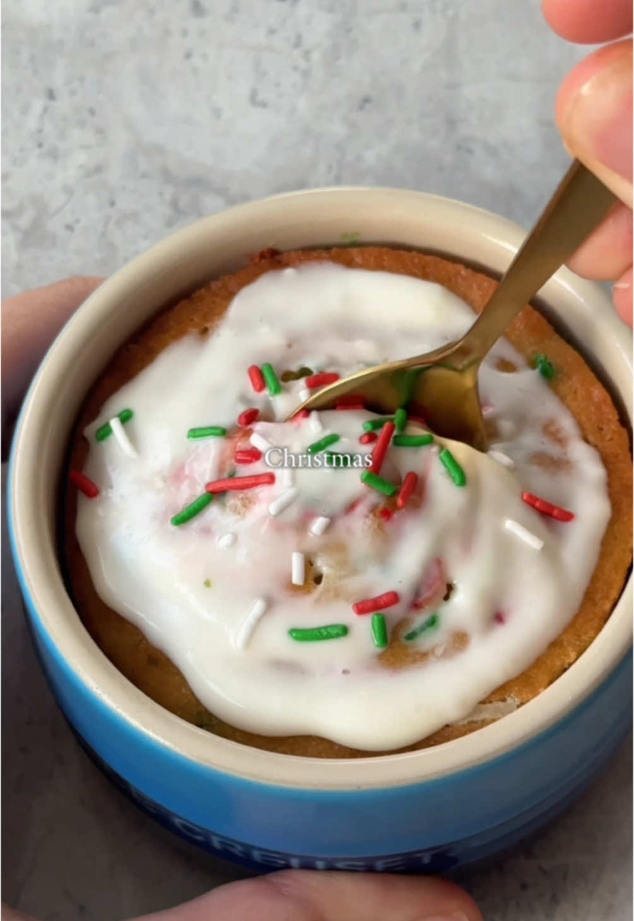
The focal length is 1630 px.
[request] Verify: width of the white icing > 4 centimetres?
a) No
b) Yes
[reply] b) Yes
